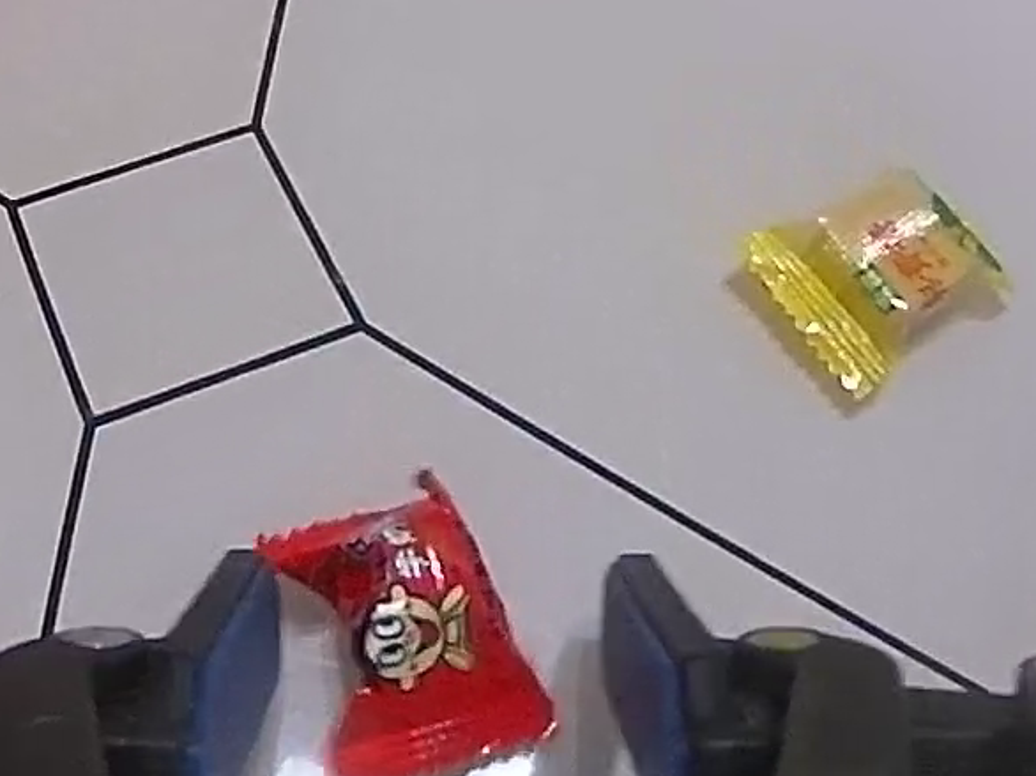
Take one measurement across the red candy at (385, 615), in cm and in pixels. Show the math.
Physical size ≈ 3.6 cm
Edge pixels: (345, 517), (452, 775)
Size in the image = √((452 - 345)² + (775 - 517)²) = 279 px
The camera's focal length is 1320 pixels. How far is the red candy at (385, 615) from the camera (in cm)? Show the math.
Depth = focal length · physical size / size in the image = 1320 · 3.6 / 279 = 17.0 cm
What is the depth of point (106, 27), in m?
0.240
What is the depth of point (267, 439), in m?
0.193
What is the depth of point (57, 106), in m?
0.227
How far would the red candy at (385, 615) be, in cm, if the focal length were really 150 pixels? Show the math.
Depth = focal length · physical size / size in the image = 150 · 3.6 / 279 = 1.9 cm
